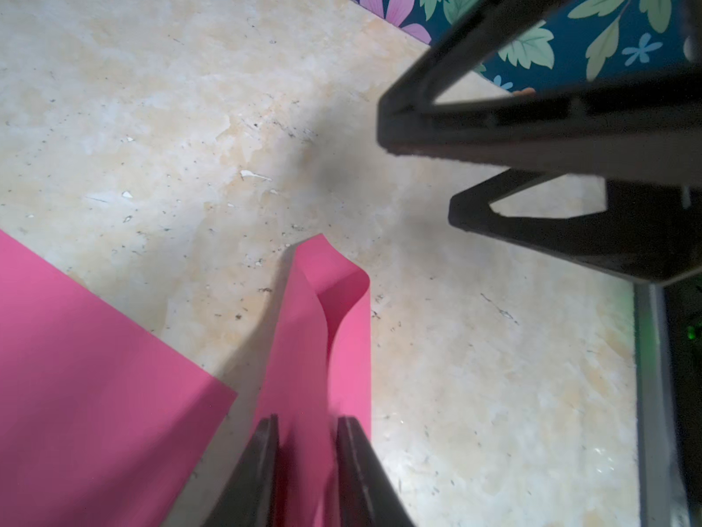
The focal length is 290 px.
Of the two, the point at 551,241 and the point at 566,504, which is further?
the point at 566,504

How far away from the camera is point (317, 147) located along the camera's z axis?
224 mm

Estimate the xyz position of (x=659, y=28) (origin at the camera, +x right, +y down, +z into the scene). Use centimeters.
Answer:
(34.2, -24.7, 38.5)

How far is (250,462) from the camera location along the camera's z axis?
7.1 cm

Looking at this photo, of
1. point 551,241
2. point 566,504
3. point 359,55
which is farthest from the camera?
point 359,55

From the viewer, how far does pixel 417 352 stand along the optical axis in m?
0.166

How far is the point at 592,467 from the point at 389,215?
168 millimetres

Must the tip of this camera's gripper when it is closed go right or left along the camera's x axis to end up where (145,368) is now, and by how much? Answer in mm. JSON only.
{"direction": "left", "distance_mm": 76}

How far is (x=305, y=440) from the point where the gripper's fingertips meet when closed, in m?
0.010

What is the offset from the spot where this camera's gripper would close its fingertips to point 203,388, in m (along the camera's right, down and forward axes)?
(-0.052, 0.001, 0.027)

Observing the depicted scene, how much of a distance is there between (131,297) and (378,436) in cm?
13.2

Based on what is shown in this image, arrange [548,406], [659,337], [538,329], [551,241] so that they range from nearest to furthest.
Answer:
1. [551,241]
2. [548,406]
3. [538,329]
4. [659,337]

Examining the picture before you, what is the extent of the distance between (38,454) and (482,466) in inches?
7.30

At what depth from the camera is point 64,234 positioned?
130 mm

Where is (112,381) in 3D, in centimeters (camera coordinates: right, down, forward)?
(-10.0, 4.6, 11.0)

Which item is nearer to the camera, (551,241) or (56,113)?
(551,241)

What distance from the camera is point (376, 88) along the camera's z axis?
0.296 m

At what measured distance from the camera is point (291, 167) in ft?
0.670

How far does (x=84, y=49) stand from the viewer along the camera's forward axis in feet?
0.642

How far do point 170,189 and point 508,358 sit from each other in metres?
0.221

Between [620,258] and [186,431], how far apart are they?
0.174m

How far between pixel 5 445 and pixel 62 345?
0.035 metres

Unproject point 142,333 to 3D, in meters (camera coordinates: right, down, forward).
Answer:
(-0.096, 0.030, 0.122)

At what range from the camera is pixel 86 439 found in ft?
0.323

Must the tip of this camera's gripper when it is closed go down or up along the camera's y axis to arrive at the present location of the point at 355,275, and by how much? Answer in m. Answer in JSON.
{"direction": "up", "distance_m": 0.045}

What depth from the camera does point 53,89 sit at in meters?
0.169

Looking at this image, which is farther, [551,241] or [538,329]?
[538,329]
